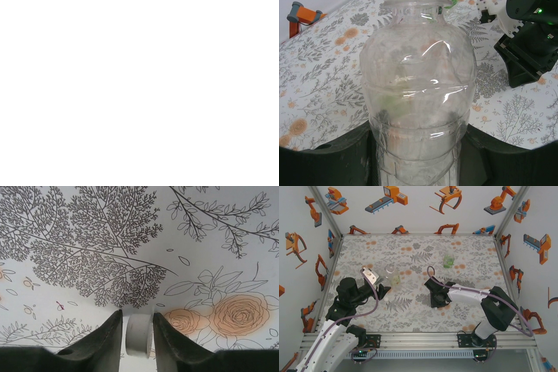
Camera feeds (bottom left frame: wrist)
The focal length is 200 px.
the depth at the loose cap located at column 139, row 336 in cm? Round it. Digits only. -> 14
